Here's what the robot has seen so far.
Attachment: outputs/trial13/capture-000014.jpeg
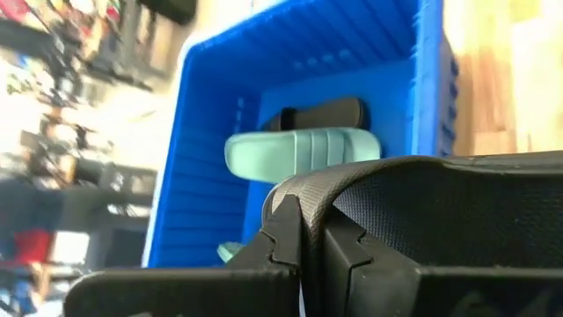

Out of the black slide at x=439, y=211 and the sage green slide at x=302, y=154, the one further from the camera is the sage green slide.
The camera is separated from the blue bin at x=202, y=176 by 54 cm.
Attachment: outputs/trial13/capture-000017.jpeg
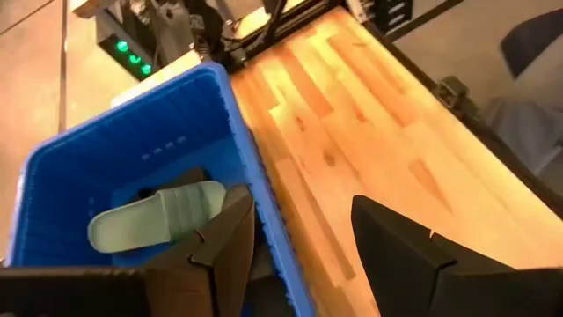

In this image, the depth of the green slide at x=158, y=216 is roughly 56 cm.
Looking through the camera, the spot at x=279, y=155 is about 65 cm away.
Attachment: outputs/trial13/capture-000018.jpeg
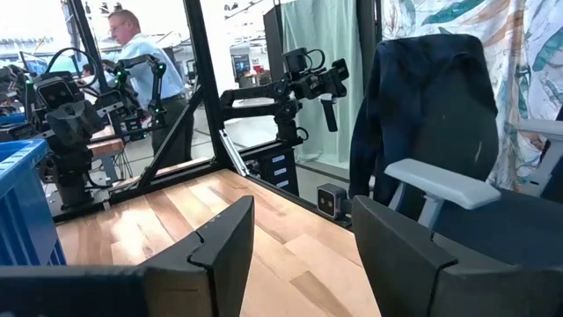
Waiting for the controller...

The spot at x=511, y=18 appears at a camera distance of 162 cm.
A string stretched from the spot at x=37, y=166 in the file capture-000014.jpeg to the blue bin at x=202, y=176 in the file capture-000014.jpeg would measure 324 cm.
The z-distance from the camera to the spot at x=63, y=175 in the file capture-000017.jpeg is 60 cm.
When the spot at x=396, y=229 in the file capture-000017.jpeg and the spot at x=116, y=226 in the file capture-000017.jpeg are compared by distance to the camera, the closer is the spot at x=396, y=229 in the file capture-000017.jpeg.
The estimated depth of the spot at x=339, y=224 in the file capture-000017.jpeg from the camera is 53 cm.
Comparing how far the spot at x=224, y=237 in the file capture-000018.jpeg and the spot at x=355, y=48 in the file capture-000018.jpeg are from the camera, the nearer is the spot at x=224, y=237 in the file capture-000018.jpeg.
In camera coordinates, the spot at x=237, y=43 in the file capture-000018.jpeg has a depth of 388 cm.
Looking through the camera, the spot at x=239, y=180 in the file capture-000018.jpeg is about 72 cm away.
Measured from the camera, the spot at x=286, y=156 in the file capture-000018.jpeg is 93 cm away.
